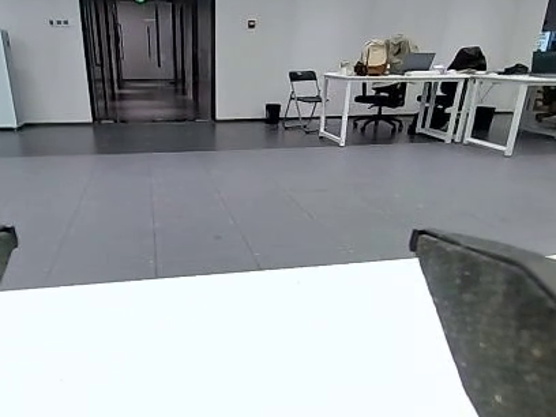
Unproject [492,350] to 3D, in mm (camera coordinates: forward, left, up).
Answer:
(82, -38, -26)

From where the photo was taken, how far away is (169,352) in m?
0.337

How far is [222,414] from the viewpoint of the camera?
0.285 m

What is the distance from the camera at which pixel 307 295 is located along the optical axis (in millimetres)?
431

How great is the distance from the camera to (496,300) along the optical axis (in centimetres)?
8.0

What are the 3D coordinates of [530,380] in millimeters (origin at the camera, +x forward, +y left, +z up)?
(74, -41, -28)

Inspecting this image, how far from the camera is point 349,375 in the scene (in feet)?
1.100

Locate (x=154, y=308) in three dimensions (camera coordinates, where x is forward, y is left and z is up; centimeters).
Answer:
(38.6, 11.9, -9.7)

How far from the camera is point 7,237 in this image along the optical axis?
0.299ft

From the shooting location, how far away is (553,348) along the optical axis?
7.0 centimetres

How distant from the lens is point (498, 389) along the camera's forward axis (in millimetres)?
81

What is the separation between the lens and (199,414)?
28.3 centimetres
